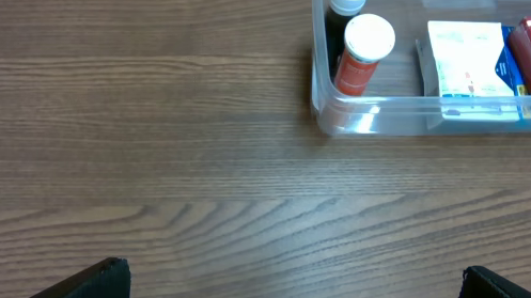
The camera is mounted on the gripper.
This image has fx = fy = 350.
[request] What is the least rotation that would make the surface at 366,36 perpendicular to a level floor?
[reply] 85°
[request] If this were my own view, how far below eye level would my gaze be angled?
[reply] 71°
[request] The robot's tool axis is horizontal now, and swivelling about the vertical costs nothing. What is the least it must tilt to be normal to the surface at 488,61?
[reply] 88°
